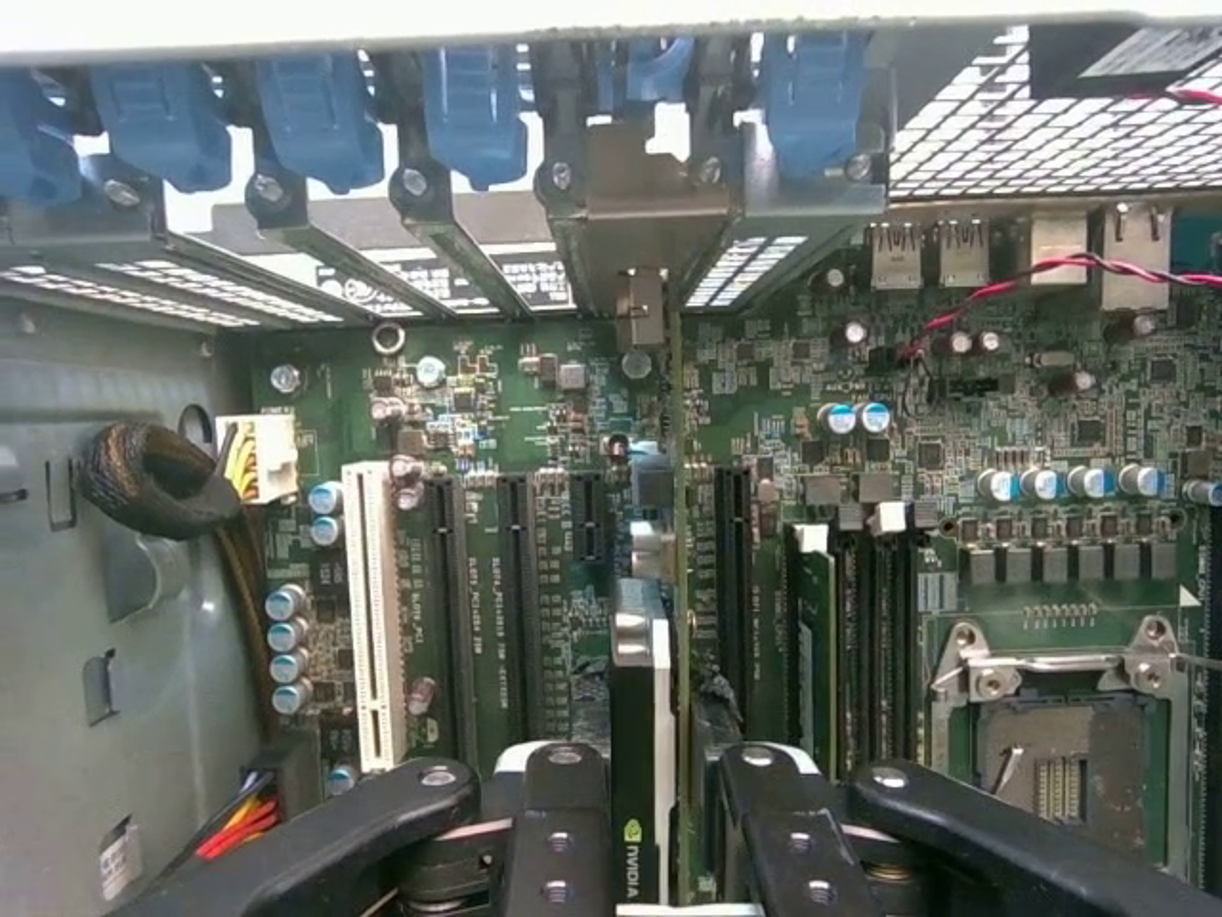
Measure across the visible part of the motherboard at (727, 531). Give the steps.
Actual size ≈ 26.5 cm
Edge pixels: (303, 488), (1209, 581)
Size in pixels = √((1209 − 303)² + (581 − 488)²) = 911 px
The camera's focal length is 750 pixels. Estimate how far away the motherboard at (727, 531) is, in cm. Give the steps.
Distance from the camera = focal length × actual size ÷ size in pixels = 750 × 26.5 ÷ 911 = 21.8 cm
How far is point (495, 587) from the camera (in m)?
0.218
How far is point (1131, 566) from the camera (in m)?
0.211
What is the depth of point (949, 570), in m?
0.217
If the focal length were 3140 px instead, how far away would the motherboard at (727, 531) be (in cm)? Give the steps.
Distance from the camera = focal length × actual size ÷ size in pixels = 3140 × 26.5 ÷ 911 = 91.3 cm
